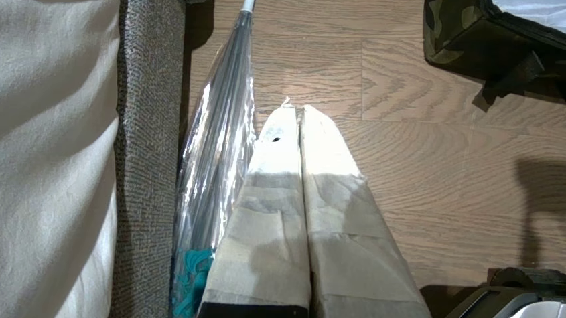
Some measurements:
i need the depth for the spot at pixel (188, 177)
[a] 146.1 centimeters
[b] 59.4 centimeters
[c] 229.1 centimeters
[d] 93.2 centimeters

b

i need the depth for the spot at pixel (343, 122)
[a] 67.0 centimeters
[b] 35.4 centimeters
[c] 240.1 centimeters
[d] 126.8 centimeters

a

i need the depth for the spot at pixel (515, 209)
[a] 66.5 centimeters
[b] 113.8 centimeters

a

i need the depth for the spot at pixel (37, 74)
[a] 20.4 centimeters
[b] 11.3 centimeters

a

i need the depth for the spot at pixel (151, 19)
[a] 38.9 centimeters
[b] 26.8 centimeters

a

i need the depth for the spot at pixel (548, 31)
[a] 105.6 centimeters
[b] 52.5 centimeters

b

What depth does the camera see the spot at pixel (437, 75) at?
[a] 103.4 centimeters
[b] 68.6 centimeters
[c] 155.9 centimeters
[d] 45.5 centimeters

b

